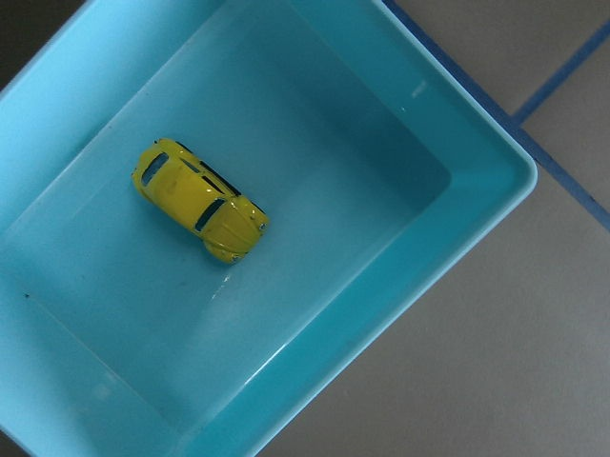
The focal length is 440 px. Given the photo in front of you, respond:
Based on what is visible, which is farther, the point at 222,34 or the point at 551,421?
the point at 551,421

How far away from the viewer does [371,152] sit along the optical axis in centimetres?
34.4

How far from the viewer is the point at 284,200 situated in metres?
0.346

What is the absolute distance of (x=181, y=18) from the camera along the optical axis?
0.310m

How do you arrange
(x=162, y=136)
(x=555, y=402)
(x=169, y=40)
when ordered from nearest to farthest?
(x=169, y=40)
(x=162, y=136)
(x=555, y=402)

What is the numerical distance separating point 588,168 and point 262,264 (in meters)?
0.269

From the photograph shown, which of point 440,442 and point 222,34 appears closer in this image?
point 222,34

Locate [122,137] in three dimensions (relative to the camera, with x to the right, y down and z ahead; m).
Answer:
(-0.142, -0.069, 0.340)

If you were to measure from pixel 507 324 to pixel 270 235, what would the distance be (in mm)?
205

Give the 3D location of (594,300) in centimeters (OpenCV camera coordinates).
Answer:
(23.4, 6.0, 35.6)

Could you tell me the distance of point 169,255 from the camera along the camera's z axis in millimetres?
348

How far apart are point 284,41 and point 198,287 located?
0.202 metres

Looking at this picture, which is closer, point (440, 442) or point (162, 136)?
point (162, 136)

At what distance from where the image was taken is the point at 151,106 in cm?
33.9

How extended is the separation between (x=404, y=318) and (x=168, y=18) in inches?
11.13

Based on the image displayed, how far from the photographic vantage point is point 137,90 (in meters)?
0.336

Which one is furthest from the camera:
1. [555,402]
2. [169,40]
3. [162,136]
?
[555,402]

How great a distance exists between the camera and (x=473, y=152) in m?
0.290

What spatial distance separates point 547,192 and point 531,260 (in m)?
0.055

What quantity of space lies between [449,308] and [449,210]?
0.308ft

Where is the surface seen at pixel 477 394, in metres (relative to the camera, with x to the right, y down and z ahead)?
(0.140, 0.138, 0.362)

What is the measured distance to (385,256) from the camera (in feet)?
1.113

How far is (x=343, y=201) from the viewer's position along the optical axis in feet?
1.136
